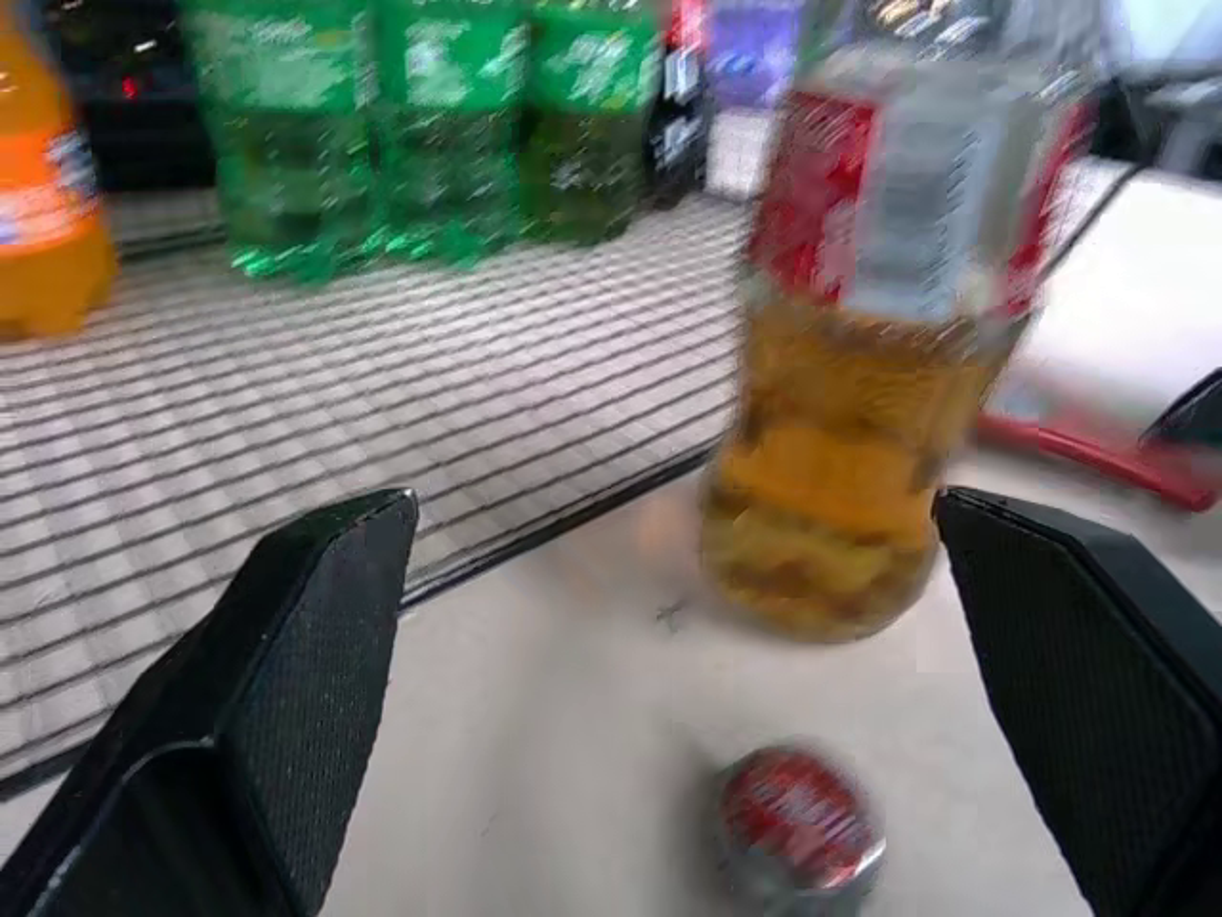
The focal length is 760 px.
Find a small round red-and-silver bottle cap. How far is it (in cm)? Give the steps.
Position in the image: (799, 830)
Edges: (713, 830), (881, 830)
Span in the image = 881 - 713 = 168 px
Physical span: about 2.7 cm
Distance = focal length * physical span / span in the image = 760 * 2.7 / 168 = 12.2 cm
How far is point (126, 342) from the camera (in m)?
0.249
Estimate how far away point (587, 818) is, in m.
0.125
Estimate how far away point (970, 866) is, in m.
0.119
